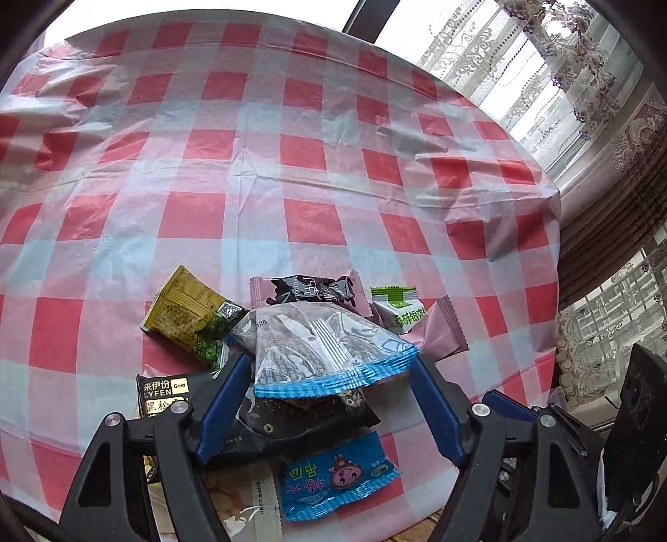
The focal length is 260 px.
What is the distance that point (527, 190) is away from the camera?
0.889ft

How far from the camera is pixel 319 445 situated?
0.127 meters

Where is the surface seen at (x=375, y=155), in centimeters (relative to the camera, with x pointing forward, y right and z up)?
(31.7, 6.4, 18.3)

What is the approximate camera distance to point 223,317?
14.5cm

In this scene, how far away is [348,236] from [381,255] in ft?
0.124

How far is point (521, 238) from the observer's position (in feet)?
0.955

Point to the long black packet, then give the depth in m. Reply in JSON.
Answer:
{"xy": [267, 421], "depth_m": 0.110}

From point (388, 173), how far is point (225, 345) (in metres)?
0.294

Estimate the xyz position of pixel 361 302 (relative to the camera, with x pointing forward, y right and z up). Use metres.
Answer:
(0.186, 0.023, -0.011)

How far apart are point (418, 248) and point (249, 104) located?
28.3 cm

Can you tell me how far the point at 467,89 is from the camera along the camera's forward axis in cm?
43.8

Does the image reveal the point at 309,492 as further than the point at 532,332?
No

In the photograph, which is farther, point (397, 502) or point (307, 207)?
point (307, 207)

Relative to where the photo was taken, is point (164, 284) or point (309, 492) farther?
point (164, 284)

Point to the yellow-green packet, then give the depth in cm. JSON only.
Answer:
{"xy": [190, 314], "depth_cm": 13.6}

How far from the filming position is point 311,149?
28.2 cm

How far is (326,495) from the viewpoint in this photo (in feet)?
0.373

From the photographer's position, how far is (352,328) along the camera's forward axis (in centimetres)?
13.0

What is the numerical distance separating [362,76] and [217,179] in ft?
0.990

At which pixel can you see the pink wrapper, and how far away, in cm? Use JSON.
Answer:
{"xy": [438, 333], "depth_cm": 15.1}
